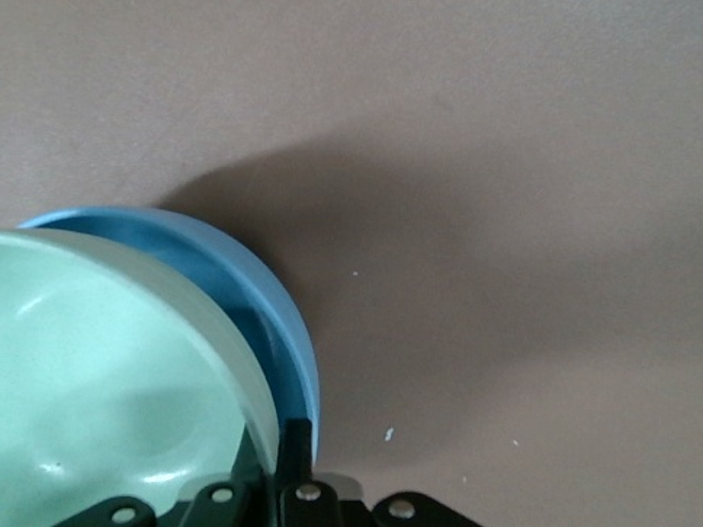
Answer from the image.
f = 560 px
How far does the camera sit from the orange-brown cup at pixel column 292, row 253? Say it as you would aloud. no orange-brown cup visible
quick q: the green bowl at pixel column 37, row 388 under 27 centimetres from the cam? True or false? true
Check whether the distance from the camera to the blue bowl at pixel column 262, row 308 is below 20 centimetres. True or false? true
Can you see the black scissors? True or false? false
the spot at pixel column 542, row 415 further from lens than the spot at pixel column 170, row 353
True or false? true
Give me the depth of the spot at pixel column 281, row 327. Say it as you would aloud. sixteen centimetres
